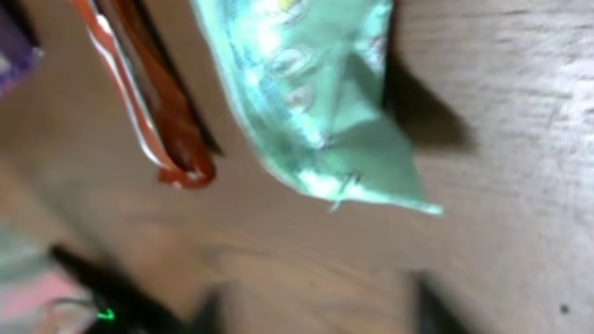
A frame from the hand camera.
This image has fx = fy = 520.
Is the surface at (48, 236) less than 0.45 meters from the camera?

no

Check if the surface at (238, 151) is closer to camera than the surface at (258, 275).

yes

Seen from the camera, which is farther off, the surface at (15, 223) or the surface at (472, 86)?

The surface at (15, 223) is the more distant one.

Which of the surface at (15, 269) and the surface at (314, 266) is the camera farther from?

The surface at (15, 269) sits farther back.

If you measured straight from the surface at (48, 236) to the surface at (472, 86) with a ruler, what would you get? Give it in metres.

Somewhere around 0.750 meters.

Please give distance of the surface at (314, 266) from the surface at (15, 269). Give it in metres.

roughly 1.033 meters

Using depth, how far is the surface at (15, 223) from the surface at (238, 151)? Give it in metres.

Around 0.773 meters, point to point.

